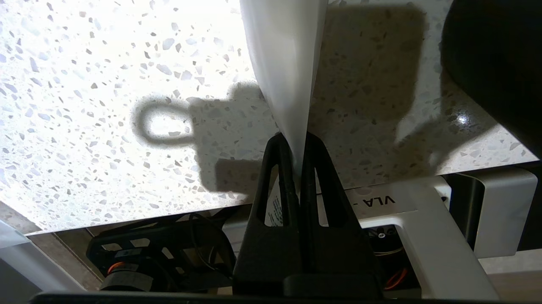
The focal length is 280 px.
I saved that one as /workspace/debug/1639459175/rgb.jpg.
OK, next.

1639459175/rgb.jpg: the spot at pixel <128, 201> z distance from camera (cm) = 15.9
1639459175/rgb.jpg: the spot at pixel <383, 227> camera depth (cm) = 36.9
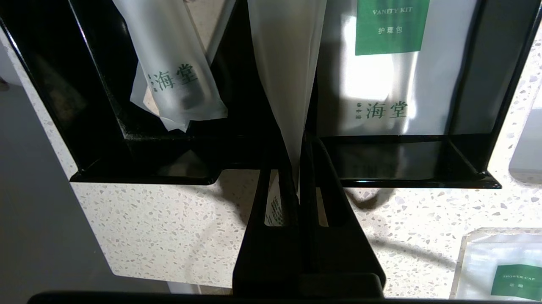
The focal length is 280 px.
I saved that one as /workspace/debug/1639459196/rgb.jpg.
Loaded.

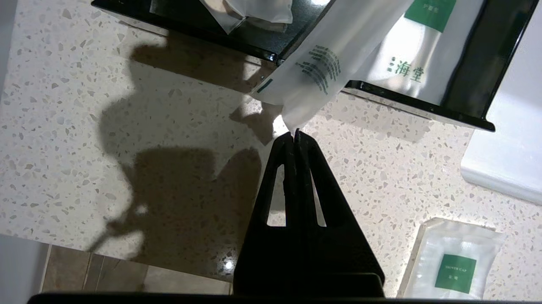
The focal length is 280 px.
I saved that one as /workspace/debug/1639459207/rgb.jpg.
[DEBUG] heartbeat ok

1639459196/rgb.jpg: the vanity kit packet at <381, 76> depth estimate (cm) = 13.1
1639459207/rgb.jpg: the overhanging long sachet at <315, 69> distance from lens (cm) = 13.3
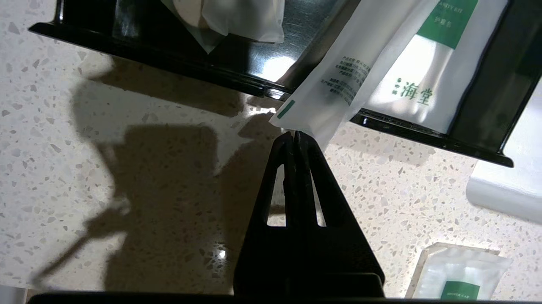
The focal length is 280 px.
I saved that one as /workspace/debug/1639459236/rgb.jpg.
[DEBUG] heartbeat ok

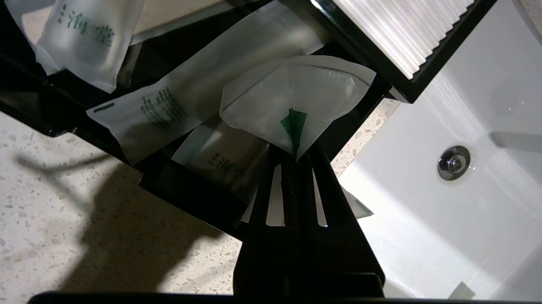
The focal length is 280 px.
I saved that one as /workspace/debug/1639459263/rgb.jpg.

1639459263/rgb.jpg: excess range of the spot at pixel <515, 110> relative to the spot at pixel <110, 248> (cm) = 20.9
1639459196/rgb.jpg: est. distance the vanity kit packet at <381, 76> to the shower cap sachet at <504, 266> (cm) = 16.7
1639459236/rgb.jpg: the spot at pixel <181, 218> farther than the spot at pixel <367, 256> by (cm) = 9.7
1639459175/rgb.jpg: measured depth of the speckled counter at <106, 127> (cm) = 13.1
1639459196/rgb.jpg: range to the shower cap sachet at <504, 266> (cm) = 18.7
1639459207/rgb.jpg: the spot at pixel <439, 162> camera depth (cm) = 21.1
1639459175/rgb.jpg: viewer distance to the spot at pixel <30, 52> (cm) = 11.3
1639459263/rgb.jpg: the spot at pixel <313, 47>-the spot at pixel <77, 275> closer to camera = spot at pixel <313, 47>
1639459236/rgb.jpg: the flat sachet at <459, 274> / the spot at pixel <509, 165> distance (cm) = 11.4
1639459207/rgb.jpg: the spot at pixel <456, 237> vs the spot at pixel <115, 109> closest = spot at pixel <115, 109>
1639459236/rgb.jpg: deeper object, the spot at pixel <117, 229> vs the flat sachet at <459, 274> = flat sachet at <459, 274>
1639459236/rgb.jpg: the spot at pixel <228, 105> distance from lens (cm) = 16.1
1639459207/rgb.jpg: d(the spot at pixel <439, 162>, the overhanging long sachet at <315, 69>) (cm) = 14.2
